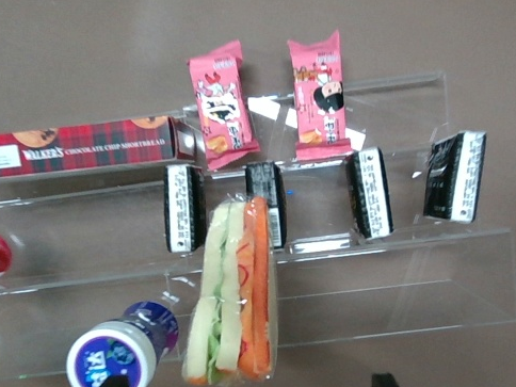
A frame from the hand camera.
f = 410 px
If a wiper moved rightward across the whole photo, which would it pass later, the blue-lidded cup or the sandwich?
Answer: the sandwich
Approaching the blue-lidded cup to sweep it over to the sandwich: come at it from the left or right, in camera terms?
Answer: left
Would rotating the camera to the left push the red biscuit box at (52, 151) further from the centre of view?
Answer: no
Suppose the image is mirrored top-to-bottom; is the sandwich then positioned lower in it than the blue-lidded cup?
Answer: yes
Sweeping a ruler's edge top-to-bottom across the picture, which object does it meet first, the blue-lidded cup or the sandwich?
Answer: the sandwich
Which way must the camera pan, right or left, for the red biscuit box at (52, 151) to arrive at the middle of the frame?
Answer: left
